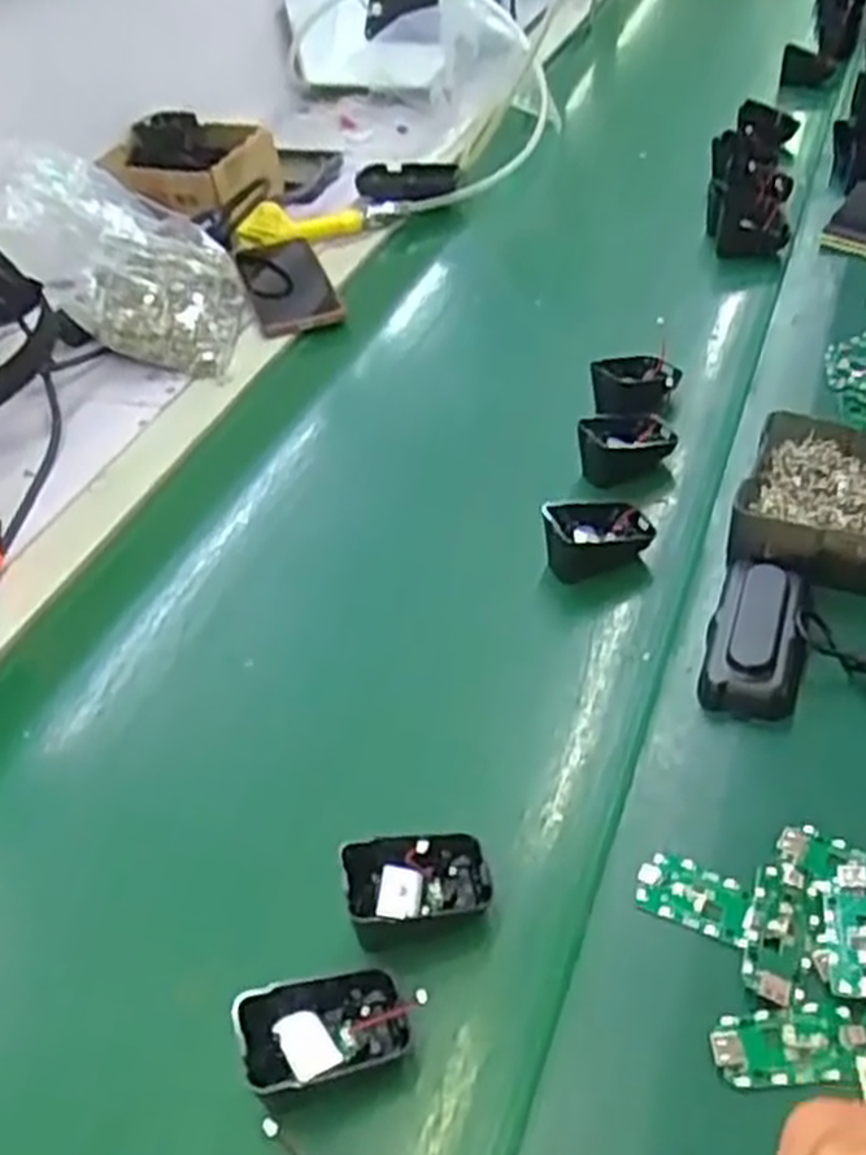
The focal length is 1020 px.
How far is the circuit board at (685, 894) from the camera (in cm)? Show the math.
Opposite edges: (637, 872), (746, 917)
Physical size ≈ 5.5 cm
Size in pixels = √((746 - 637)² + (917 - 872)²) = 118 px
Distance from the camera = focal length · physical size / size in pixels = 1020 · 5.5 / 118 = 47.5 cm
